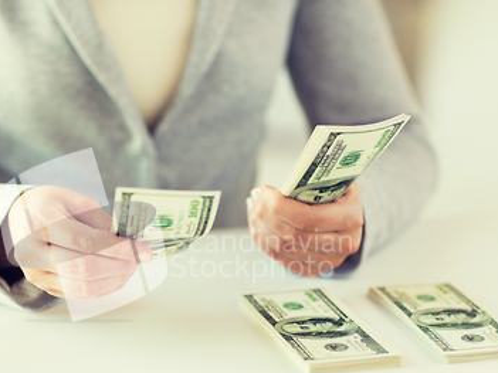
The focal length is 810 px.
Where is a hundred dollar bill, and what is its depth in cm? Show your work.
Pixel: (319, 331)
Edge pixels: (241, 297), (399, 365)
Span in the image = √((399 - 241)² + (365 - 297)²) = 172 px
Real span ≈ 13.5 cm
Depth = focal length · real span / span in the image = 810 · 13.5 / 172 = 63.6 cm
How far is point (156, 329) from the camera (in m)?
0.659
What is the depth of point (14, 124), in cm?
83.3
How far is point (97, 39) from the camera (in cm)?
76.4
